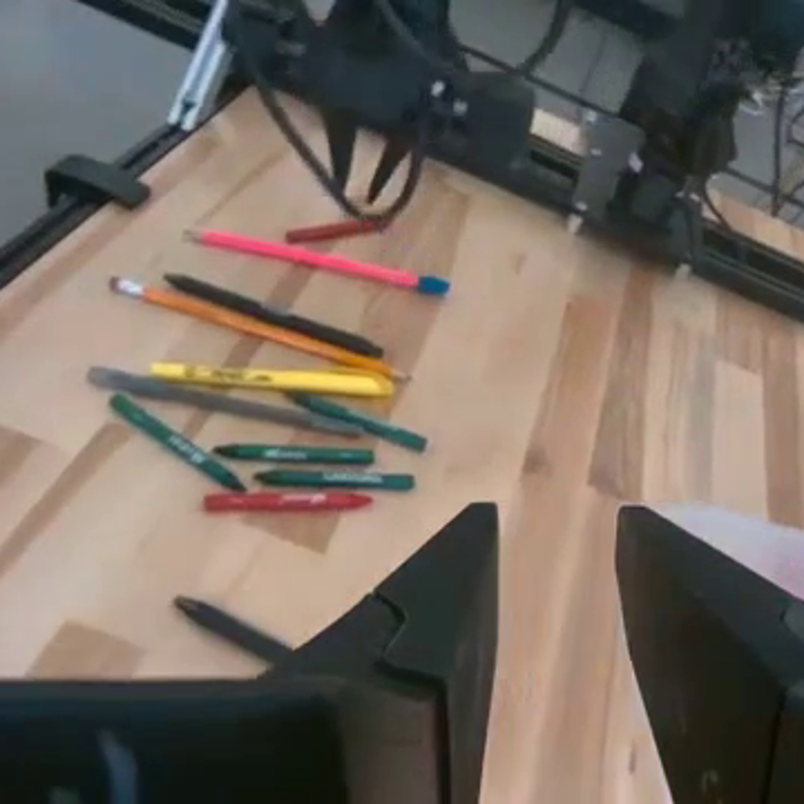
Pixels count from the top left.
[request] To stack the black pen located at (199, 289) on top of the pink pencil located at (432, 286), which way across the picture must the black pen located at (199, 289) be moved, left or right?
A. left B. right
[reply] B
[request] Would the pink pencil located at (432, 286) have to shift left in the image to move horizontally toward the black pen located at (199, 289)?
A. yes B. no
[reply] A
